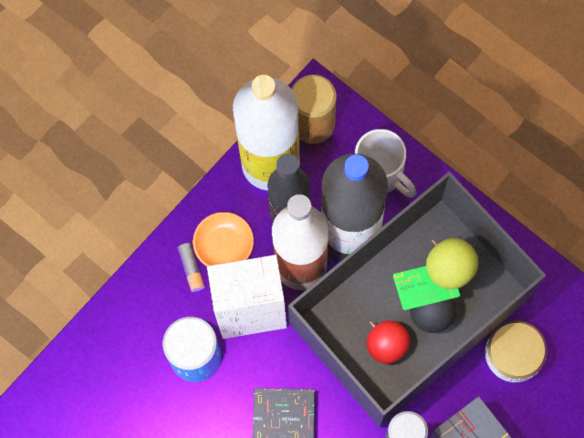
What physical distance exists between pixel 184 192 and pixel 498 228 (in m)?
0.97

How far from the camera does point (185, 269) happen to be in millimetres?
2059

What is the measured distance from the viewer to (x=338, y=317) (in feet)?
6.72

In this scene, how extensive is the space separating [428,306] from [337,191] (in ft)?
0.84

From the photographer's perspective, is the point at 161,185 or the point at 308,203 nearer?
the point at 308,203

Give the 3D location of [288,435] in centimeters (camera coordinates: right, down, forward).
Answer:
(-0.5, 30.6, 197.7)

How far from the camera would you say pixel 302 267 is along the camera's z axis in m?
1.94

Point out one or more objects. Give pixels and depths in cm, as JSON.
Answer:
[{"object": "can", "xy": [192, 349], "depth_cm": 193.0}, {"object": "bowl", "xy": [223, 239], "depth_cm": 208.4}]

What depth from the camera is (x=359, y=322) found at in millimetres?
2046

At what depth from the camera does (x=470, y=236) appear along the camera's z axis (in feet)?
6.83

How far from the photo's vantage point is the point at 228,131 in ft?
9.25

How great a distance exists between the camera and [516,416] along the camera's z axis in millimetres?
2007

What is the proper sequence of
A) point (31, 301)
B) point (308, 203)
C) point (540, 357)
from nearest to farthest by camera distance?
point (308, 203), point (540, 357), point (31, 301)

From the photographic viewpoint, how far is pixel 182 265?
2078mm

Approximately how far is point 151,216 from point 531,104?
2.610ft

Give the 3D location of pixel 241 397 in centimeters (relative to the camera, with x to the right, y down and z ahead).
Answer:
(-7.3, 25.7, 202.1)

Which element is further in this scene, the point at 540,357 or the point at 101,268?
the point at 101,268

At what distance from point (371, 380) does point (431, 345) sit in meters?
0.10
